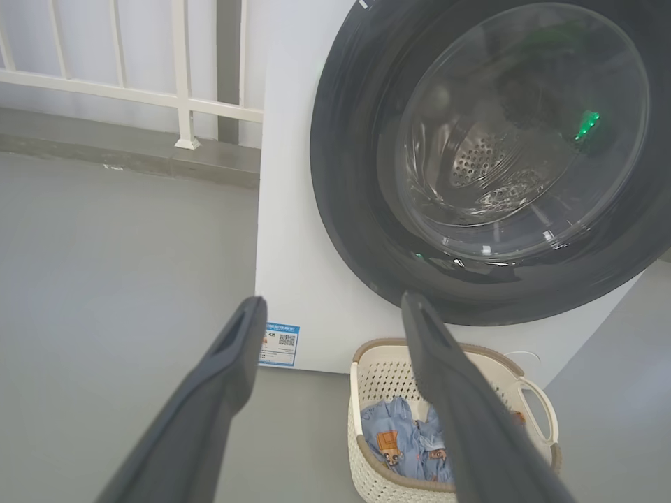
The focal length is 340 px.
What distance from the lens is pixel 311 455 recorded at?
499 millimetres

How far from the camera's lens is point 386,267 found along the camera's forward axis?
17.12 inches

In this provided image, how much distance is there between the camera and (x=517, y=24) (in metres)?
0.321

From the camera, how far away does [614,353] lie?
812mm

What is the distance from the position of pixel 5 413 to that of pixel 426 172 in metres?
0.646

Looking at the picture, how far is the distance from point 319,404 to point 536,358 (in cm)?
38.6

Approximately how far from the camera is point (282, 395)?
1.865ft

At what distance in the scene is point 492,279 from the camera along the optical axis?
457 mm

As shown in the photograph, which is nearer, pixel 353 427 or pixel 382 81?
pixel 382 81

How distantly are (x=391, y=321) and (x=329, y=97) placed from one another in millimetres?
340

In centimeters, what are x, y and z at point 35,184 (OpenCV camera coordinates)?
(-83.0, -18.6, 94.5)

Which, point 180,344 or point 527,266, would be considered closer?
point 527,266

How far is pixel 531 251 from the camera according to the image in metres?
0.463

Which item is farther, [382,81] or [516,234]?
[516,234]

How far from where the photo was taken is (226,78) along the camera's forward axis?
0.935 m

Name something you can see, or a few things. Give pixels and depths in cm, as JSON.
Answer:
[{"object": "basket", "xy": [386, 371], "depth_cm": 56.4}, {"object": "white railing", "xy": [107, 84], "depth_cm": 96.1}, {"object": "door", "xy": [351, 161], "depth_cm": 36.2}, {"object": "clothes", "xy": [396, 441], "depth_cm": 48.1}]

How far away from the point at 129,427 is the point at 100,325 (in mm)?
215

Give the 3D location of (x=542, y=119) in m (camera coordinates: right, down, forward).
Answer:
(0.245, -0.156, 0.400)
